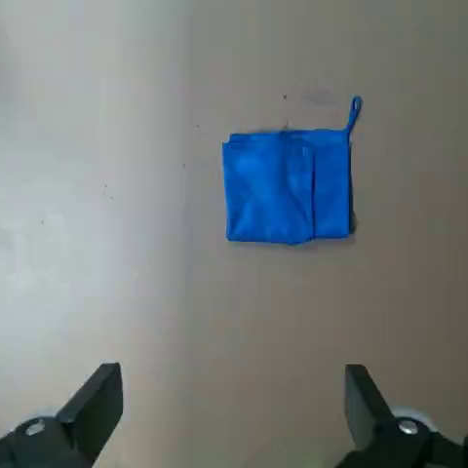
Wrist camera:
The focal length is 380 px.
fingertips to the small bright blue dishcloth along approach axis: 14.3 inches
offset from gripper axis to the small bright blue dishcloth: right: 2.0 inches, up: 2.6 inches
